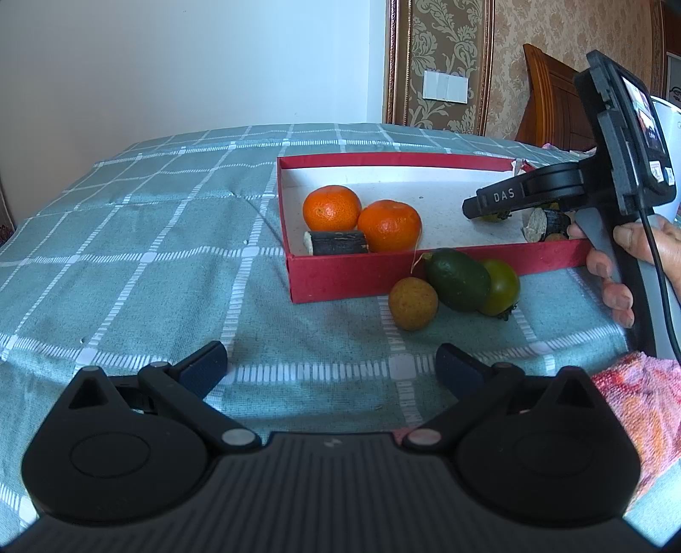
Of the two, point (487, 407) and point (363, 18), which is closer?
point (487, 407)

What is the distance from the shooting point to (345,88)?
81.3 centimetres

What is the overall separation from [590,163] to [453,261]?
140 mm

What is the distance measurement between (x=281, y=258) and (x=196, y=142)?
44.2 cm

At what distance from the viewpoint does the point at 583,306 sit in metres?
0.183

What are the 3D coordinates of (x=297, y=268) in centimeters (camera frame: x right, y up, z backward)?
(-1.8, 0.0, -16.9)

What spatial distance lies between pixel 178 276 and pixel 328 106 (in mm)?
793

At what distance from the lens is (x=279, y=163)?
303 millimetres

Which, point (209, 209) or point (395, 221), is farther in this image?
point (209, 209)

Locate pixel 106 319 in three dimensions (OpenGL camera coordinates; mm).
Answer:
(-147, -33, -167)

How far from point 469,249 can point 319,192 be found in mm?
115

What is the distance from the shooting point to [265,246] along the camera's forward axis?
0.779 feet

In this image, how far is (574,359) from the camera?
0.144 m

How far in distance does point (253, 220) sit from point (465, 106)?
0.917 metres

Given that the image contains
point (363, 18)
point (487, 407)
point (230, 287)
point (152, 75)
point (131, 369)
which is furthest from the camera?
point (363, 18)

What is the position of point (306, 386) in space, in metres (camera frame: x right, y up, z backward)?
(-0.012, -0.055, -0.140)

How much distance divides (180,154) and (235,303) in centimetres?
39.5

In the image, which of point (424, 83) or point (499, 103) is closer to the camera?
point (424, 83)

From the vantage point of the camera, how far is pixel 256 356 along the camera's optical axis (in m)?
0.154

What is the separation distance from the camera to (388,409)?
0.431 feet

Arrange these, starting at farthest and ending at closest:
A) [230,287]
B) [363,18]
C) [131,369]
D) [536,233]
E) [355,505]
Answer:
[363,18]
[536,233]
[230,287]
[131,369]
[355,505]

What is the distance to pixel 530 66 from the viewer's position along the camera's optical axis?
838mm

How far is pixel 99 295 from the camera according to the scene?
0.185 metres
